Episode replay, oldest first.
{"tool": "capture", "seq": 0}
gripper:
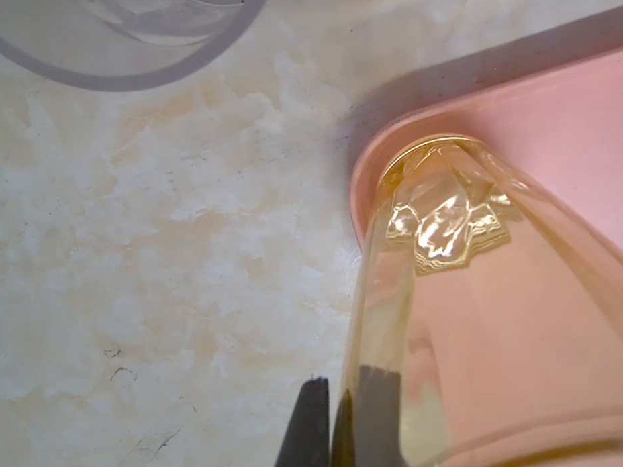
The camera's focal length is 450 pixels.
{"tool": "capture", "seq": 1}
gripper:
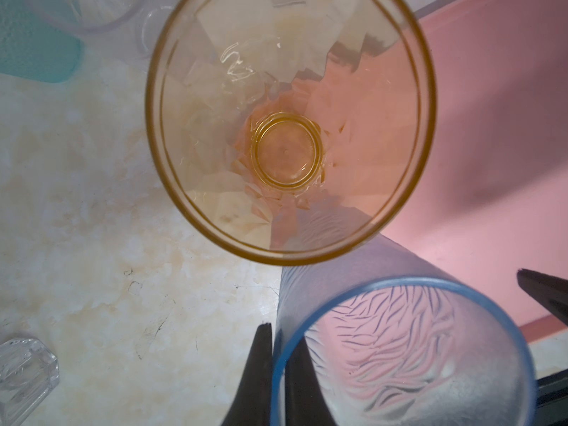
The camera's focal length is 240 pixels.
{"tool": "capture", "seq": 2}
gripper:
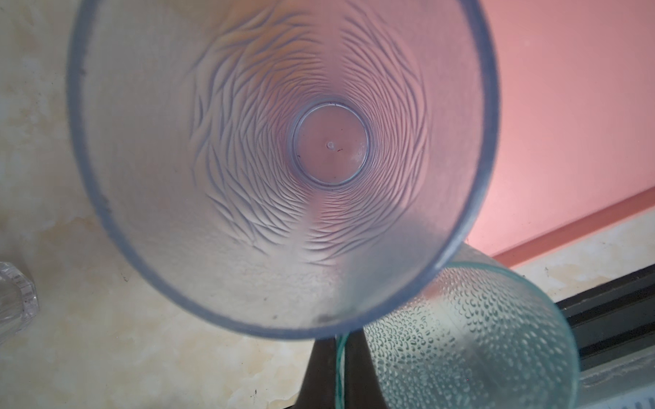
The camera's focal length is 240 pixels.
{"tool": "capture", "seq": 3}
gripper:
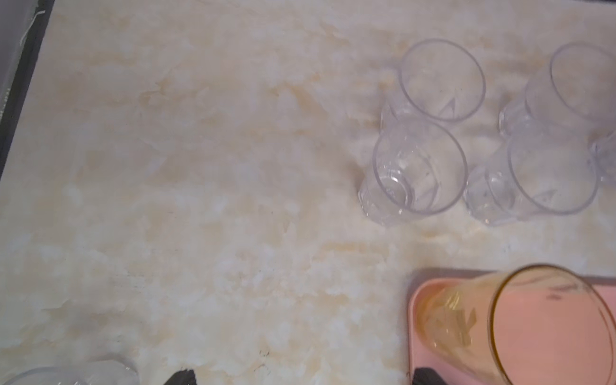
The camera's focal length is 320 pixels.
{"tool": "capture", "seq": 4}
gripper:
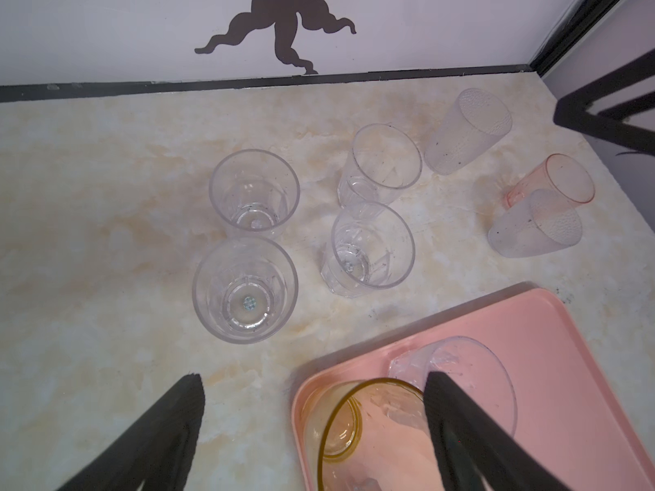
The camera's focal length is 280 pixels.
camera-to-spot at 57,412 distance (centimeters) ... 23.0
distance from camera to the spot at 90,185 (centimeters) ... 29.9
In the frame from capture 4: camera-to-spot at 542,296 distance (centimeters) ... 39.5
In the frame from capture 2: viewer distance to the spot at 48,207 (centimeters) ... 21.4
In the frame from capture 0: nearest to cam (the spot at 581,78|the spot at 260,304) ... spot at 581,78
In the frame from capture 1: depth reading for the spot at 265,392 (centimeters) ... 6.3
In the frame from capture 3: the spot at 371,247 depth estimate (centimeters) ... 34.3
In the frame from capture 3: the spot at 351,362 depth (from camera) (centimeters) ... 30.6
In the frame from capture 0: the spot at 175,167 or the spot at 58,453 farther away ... spot at 58,453
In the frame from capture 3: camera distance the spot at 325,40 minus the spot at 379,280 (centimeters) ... 8.4
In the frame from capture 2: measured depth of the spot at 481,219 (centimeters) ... 18.2
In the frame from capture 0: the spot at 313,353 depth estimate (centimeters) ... 23.6
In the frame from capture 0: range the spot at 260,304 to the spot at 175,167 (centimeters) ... 7.3
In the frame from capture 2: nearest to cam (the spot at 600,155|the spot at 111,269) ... spot at 600,155
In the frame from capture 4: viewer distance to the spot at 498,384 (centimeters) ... 25.1
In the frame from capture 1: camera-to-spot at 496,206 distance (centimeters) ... 21.1
